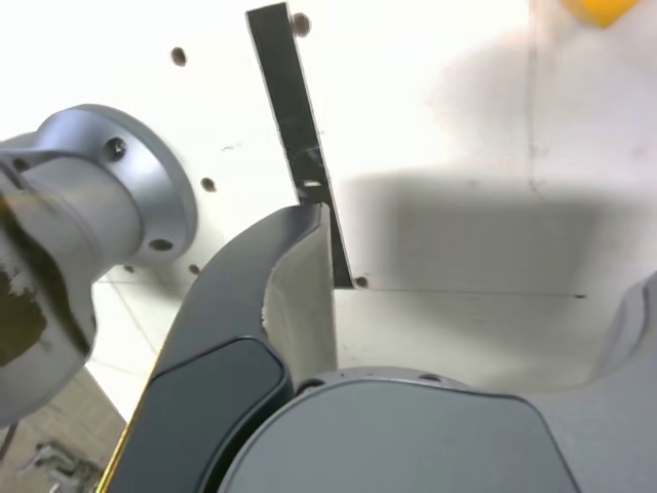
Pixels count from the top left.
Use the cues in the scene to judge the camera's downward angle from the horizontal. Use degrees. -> 52 degrees
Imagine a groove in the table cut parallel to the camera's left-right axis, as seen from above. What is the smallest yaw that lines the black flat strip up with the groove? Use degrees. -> 76 degrees
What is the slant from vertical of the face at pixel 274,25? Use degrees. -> 89 degrees
